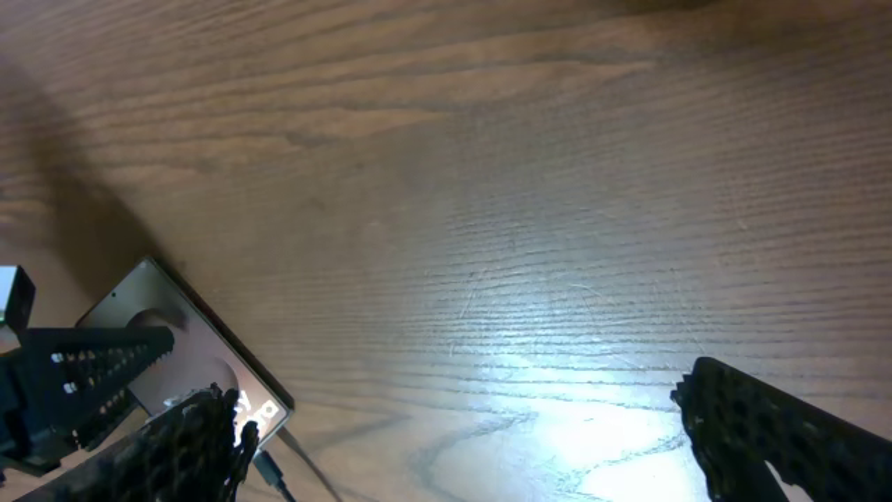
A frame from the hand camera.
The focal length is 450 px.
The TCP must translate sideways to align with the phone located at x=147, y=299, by 22.2 centimeters to the left.
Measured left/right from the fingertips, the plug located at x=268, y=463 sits 13.1 centimeters to the left.
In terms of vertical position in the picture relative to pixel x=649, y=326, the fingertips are further down.
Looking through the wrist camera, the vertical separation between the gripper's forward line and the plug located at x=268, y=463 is 21.5 centimeters down.
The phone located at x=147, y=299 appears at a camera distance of 33.5 centimeters.
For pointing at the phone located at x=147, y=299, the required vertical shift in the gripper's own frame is down.
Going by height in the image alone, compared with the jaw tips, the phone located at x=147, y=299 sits higher.
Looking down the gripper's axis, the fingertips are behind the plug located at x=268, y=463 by 16.7 centimeters.
